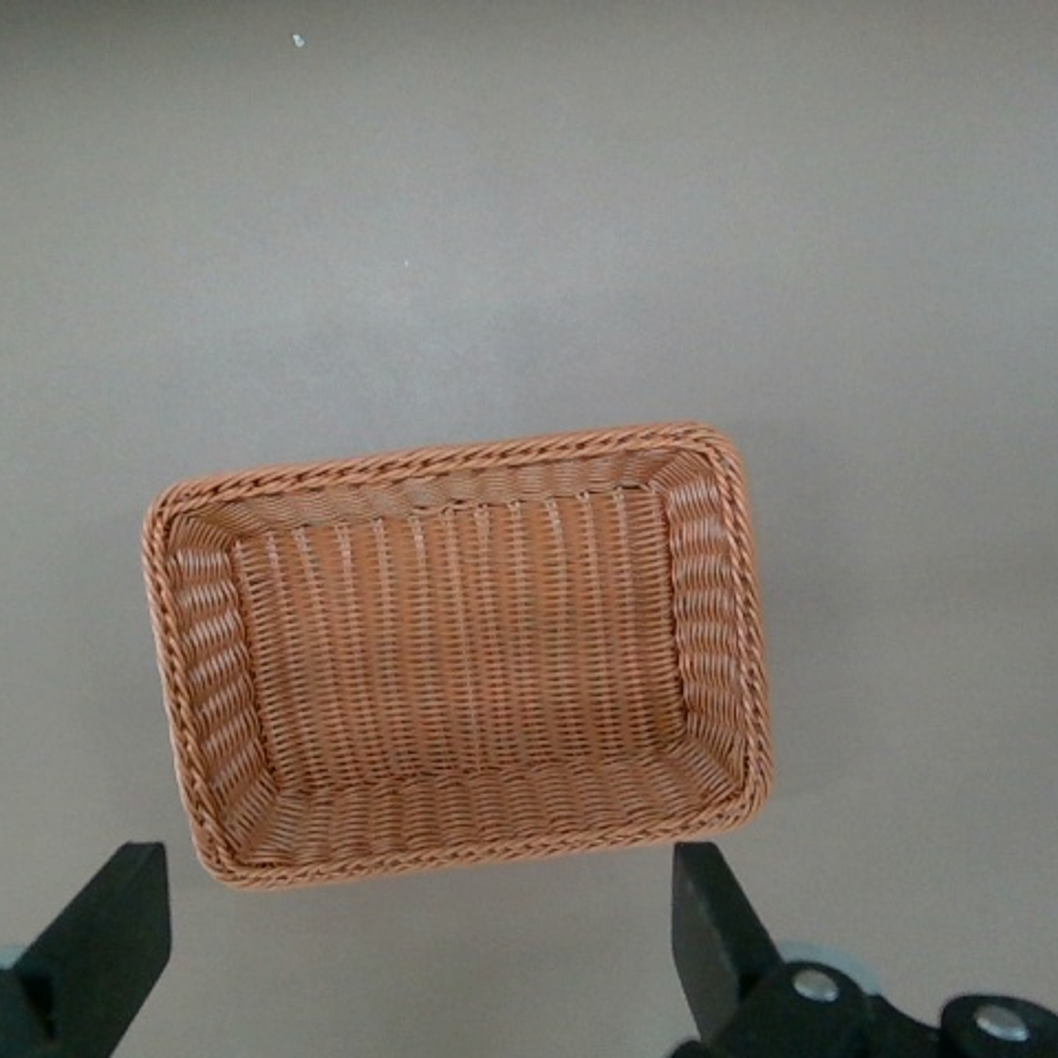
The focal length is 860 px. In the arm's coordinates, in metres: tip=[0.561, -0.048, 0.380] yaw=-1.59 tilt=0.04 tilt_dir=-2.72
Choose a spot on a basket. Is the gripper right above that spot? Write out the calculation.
Basket: pixel (450, 463)
Spot straight below the gripper: (450, 563)
Error right in the picture ~ 0.002 m
Error up in the picture ~ 0.064 m
Picture right, in the arm's axes = (cos(yaw), sin(yaw)) = (cos(-1.59), sin(-1.59)) = (-0.019, -1.000)
Picture up, in the arm's axes = (-sin(yaw), cos(yaw)) = (1.000, -0.019)
Move = error right * picture right + error up * picture up = 0.002 * (-0.019, -1.000) + 0.064 * (1.000, -0.019) = (0.064, -0.003) m
Target = tip + move = (0.561, -0.048) + (0.064, -0.003) = (0.625, -0.051) m
Length of the move = sqrt(0.064**2 + (-0.003)**2) = 0.064 m
Lined up (within 0.02 m)? 0.064 >= 0.02, so no
